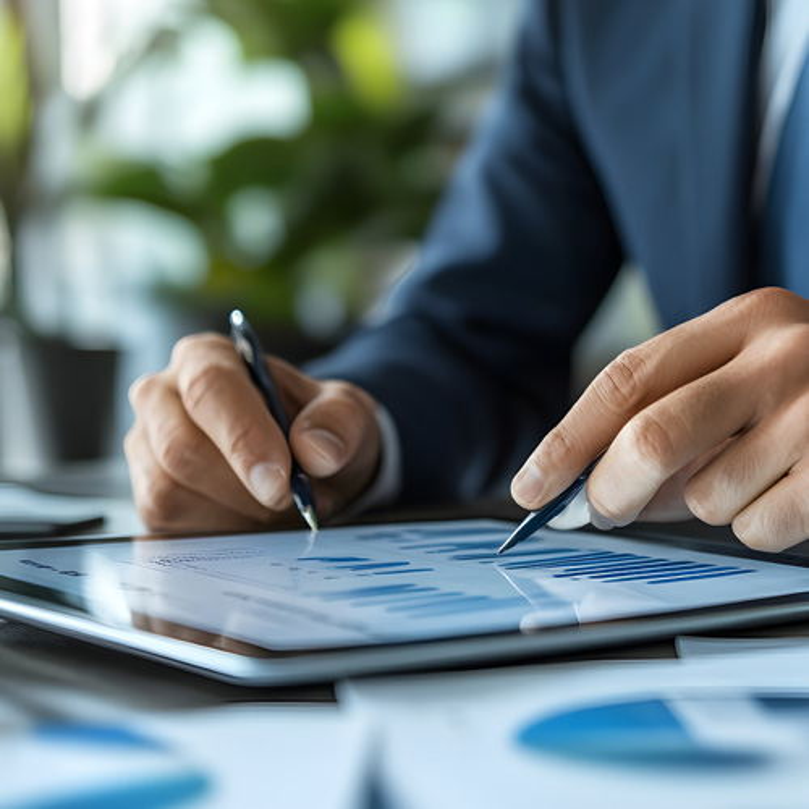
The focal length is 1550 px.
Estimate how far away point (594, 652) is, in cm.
54.1
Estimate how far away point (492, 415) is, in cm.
109.1
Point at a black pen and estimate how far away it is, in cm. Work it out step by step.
Position in the image: (272, 405)
Opposite edges: (235, 309), (316, 529)
Apparent span = √((316 - 235)² + (529 - 309)²) = 234 px
Real span ≈ 11.6 cm
Distance = focal length × real span / apparent span = 1550 × 11.6 / 234 = 76.8 cm
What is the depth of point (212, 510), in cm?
80.0
